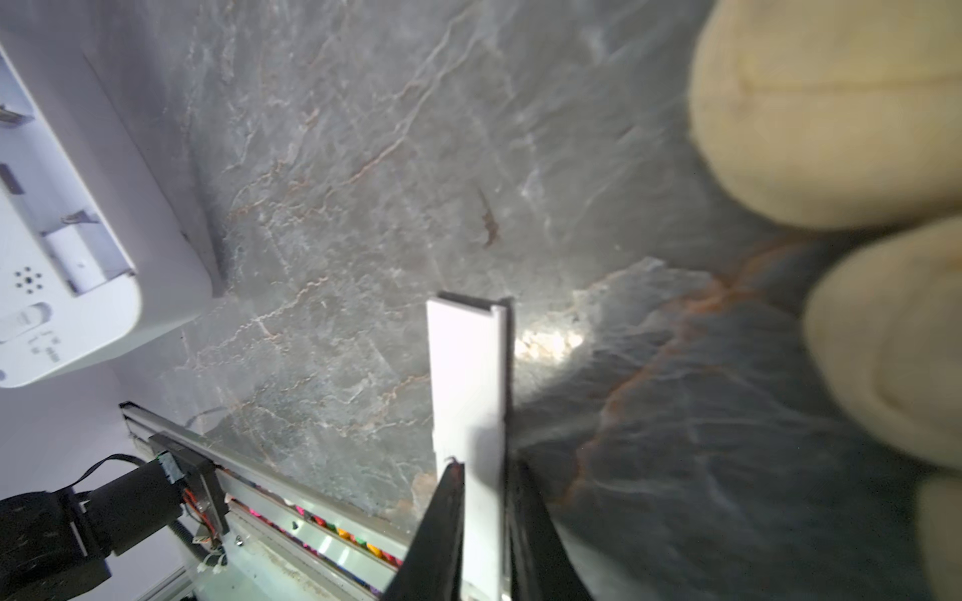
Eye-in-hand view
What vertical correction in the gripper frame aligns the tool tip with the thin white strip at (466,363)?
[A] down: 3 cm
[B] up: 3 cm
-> [B]
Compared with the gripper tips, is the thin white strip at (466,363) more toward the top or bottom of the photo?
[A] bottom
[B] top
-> [B]
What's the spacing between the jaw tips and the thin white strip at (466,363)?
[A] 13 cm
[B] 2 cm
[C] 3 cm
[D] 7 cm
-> [C]
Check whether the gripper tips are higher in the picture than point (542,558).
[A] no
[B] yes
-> [B]
